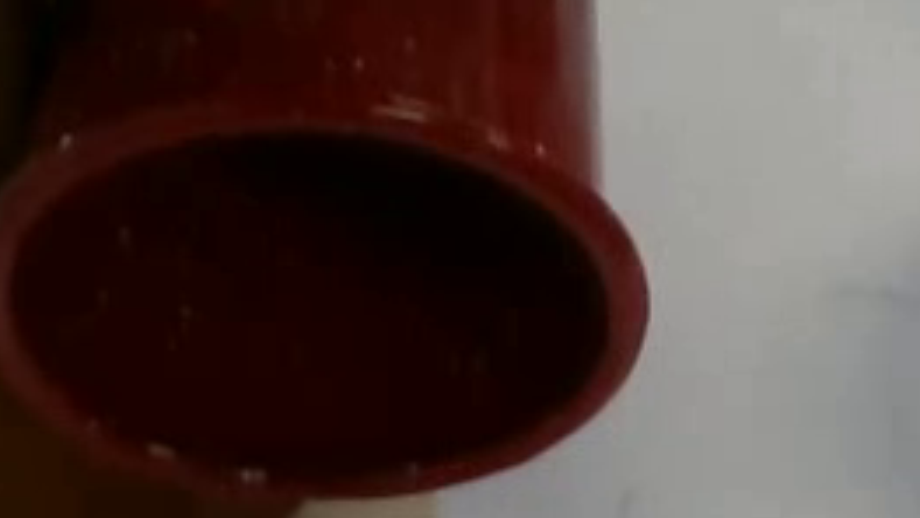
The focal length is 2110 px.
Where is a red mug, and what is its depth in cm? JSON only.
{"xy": [306, 253], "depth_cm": 37.0}
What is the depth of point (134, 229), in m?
0.36
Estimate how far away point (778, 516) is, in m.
0.40
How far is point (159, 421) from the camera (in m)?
0.35
